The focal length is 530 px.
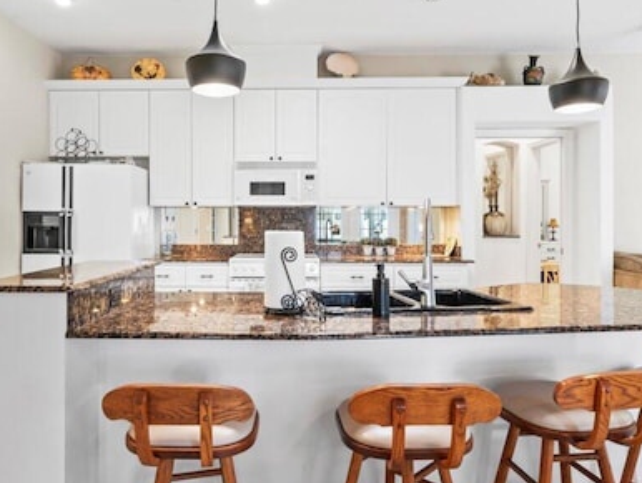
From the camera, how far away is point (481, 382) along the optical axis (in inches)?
79.0

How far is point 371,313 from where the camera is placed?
2019mm

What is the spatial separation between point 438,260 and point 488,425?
254cm

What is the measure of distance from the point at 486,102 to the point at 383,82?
90 cm

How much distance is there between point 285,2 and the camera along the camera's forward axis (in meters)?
3.62

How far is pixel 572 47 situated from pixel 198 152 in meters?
3.42

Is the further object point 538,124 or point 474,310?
point 538,124

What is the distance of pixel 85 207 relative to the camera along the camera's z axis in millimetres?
4052

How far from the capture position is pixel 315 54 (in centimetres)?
459

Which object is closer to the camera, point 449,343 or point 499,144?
point 449,343

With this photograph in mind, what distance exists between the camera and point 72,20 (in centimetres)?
390

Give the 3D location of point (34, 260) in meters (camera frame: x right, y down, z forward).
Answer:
(-2.29, 0.15, 4.09)

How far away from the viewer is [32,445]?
1.61 metres

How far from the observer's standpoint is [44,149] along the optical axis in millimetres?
4390

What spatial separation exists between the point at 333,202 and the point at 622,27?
2659 millimetres

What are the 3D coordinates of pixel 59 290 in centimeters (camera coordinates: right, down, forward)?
(-81, 15, 159)

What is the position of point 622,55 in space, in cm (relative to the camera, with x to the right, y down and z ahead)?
(278, -172, 502)

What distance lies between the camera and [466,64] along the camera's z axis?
16.1 feet

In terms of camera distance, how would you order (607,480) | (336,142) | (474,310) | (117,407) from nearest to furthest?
1. (117,407)
2. (607,480)
3. (474,310)
4. (336,142)

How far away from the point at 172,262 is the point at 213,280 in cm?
39

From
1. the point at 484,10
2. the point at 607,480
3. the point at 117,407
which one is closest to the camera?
the point at 117,407

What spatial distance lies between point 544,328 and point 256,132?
3.25 metres

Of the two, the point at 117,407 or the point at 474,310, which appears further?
the point at 474,310
